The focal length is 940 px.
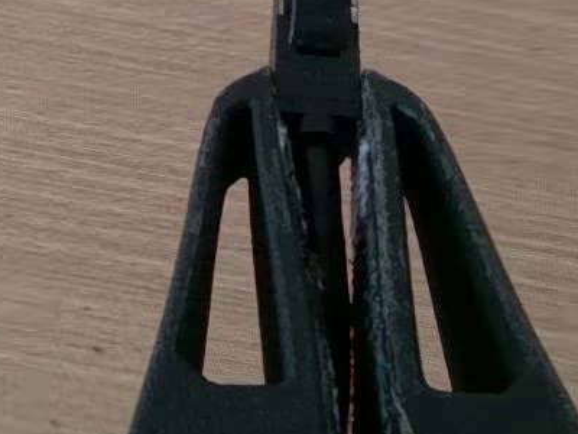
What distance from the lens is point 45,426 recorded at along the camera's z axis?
0.153 meters

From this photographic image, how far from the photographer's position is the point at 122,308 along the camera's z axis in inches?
6.31

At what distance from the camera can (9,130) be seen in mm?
170

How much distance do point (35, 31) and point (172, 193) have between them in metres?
0.044

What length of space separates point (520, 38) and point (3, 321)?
11.1cm

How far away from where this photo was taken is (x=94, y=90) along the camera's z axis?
17.4cm

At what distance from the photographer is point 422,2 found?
18.6 centimetres

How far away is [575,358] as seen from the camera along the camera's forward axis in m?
0.164

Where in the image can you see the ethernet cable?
(315, 2)

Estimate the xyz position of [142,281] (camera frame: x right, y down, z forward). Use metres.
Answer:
(-0.026, 0.011, 0.162)

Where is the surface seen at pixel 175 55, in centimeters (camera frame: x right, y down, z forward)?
(-2.2, -3.1, 17.7)

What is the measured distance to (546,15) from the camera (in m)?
0.187

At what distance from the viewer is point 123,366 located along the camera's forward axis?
0.157 m
